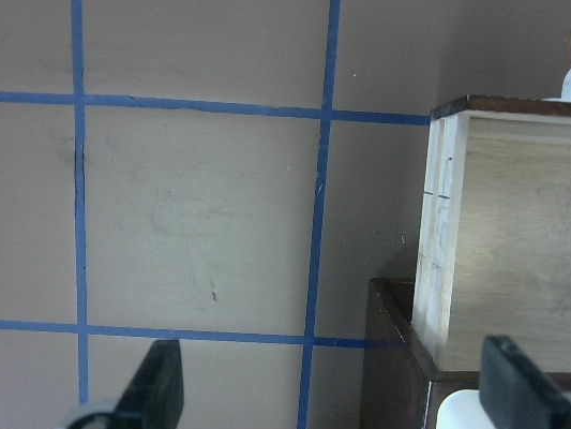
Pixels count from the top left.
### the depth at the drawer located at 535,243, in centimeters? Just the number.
39

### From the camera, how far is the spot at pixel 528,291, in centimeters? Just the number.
39

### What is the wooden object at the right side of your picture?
An open, empty drawer

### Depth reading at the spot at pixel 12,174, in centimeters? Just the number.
50

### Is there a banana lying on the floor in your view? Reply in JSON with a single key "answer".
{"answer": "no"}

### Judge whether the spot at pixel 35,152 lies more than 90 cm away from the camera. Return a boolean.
false

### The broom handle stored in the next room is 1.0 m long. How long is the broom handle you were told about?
The broom handle is 1.0 m long.

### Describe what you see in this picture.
Looking down, I see a grey floor marked with a grid of blue lines, an open wooden drawer with a dark brown front on the right, and dark gripper fingers at the bottom edge.

